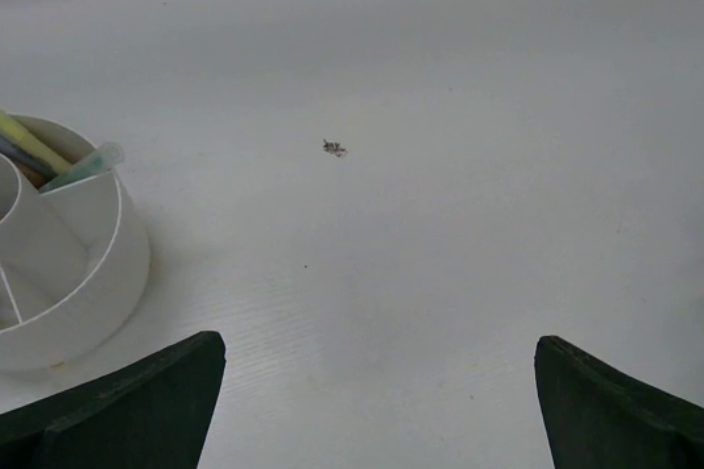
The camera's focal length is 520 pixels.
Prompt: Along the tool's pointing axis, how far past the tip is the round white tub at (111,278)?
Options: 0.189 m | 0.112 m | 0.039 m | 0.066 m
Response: 0.112 m

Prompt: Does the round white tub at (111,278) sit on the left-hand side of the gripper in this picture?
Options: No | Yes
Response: Yes

